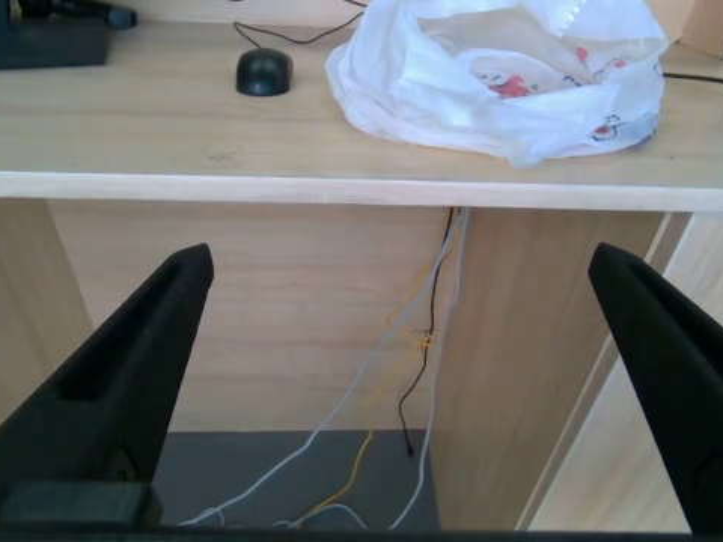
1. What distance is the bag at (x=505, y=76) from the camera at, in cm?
around 48.2 cm
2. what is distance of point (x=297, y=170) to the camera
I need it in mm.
around 326 mm
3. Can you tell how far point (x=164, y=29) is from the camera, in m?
around 0.622 m
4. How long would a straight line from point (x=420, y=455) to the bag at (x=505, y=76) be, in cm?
around 89.5 cm
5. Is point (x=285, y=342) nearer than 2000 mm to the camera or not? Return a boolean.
true
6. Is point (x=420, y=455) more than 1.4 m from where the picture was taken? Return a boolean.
false
